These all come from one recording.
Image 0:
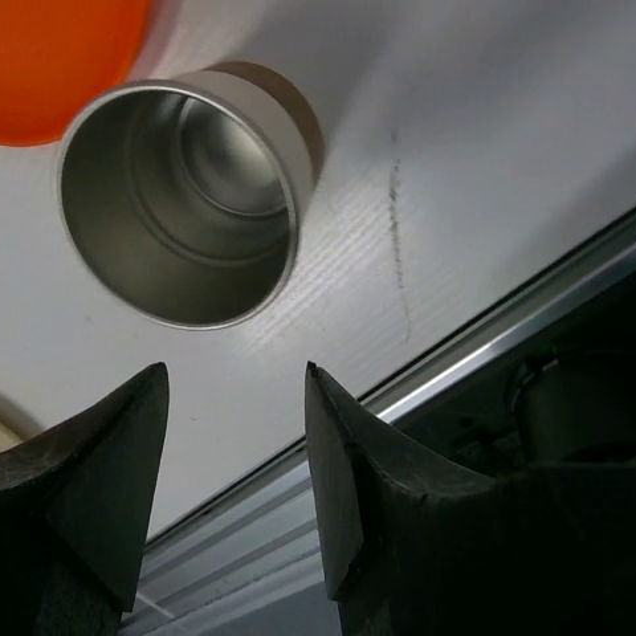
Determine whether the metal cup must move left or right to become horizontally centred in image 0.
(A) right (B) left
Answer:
(A) right
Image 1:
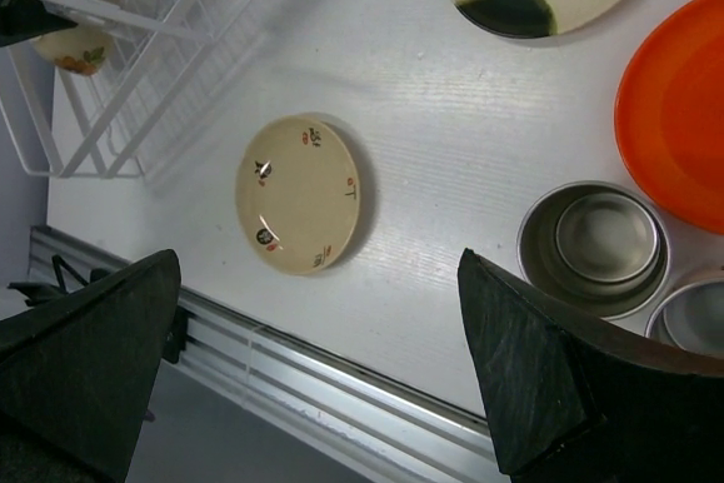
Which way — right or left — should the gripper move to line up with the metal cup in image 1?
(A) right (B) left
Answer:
(A) right
